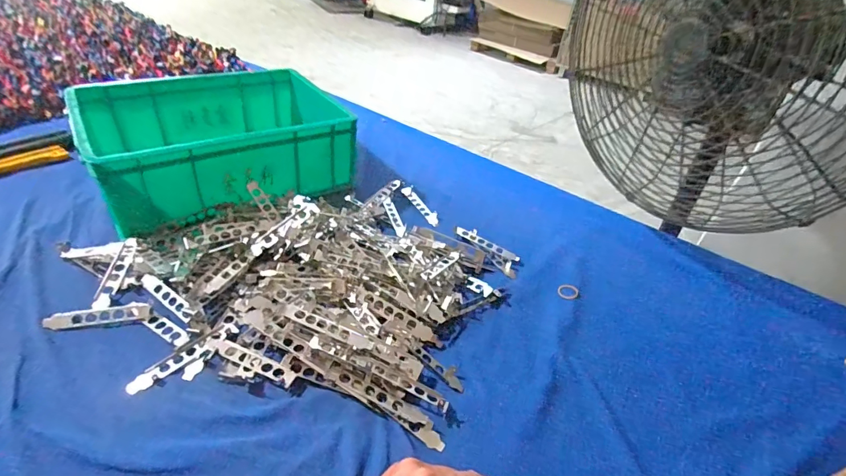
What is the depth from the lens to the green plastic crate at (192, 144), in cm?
77.4
